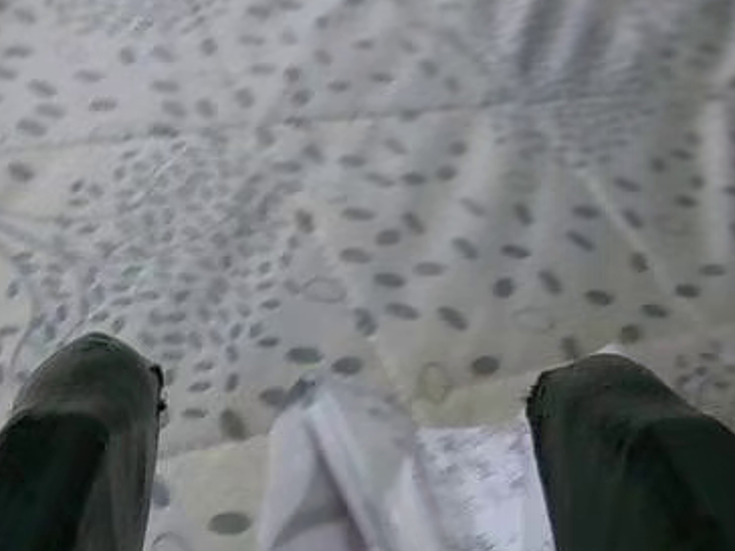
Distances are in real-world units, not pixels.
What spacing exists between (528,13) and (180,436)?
0.243 meters

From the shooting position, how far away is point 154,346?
193 millimetres

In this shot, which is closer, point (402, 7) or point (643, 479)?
point (643, 479)

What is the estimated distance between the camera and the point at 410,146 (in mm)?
269

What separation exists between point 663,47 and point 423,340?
206mm

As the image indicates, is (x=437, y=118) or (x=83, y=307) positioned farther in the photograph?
(x=437, y=118)

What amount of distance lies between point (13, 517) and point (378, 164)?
209 mm

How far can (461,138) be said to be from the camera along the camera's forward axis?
0.914ft

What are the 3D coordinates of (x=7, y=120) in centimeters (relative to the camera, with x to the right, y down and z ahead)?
(-10.4, -4.5, 23.1)

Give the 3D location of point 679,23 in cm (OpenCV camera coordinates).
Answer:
(13.2, -10.7, 37.5)

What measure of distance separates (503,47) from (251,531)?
0.222m

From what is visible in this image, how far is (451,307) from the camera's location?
0.226 m

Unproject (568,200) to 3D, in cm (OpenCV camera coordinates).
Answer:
(6.3, -2.3, 27.0)

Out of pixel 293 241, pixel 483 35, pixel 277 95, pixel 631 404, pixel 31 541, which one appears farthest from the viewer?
pixel 483 35

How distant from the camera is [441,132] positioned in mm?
278

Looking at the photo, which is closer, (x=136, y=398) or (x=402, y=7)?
(x=136, y=398)

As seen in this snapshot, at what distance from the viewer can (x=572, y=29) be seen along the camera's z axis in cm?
34.7

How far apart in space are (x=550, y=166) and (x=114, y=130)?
0.461ft

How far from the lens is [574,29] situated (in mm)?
347

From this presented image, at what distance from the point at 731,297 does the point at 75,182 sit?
7.75 inches

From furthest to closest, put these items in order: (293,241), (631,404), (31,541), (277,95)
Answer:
1. (277,95)
2. (293,241)
3. (631,404)
4. (31,541)

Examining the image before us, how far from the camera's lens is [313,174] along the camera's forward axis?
0.248 meters

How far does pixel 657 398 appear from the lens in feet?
0.284
